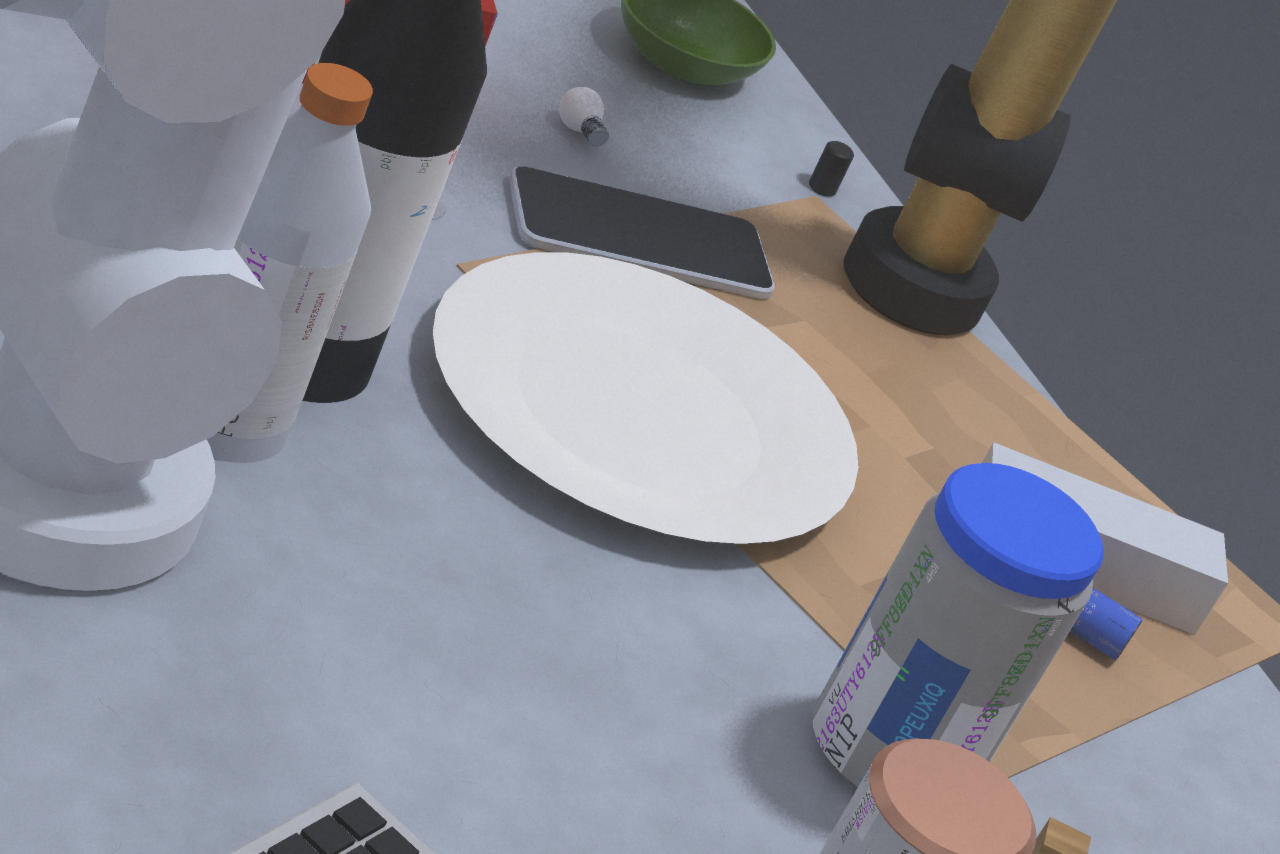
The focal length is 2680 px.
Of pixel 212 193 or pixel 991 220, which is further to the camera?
pixel 991 220

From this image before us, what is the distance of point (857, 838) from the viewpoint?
108.6 centimetres

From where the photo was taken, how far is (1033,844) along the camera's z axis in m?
1.089

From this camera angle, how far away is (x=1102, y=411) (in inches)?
117.42

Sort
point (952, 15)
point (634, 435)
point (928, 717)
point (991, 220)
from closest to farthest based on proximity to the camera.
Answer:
point (928, 717) → point (634, 435) → point (991, 220) → point (952, 15)

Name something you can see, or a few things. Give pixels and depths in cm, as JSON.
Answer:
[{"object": "plate", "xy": [645, 397], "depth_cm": 143.2}, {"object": "phone", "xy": [640, 232], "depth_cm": 155.8}]

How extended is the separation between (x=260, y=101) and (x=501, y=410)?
349 mm

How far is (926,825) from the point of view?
1.069 m

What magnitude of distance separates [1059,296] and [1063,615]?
2.018m

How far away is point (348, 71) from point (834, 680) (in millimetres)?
358

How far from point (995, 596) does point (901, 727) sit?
0.281 feet

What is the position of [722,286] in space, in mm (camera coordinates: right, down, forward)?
(48, -81, 1552)

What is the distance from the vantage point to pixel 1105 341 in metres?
3.113

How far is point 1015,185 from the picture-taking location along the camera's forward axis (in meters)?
1.547

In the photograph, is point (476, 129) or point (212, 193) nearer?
point (212, 193)

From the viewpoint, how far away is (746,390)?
146.9 centimetres

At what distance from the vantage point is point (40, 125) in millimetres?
1437

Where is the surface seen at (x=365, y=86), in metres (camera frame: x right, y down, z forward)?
(-0.122, -0.152, 1.193)
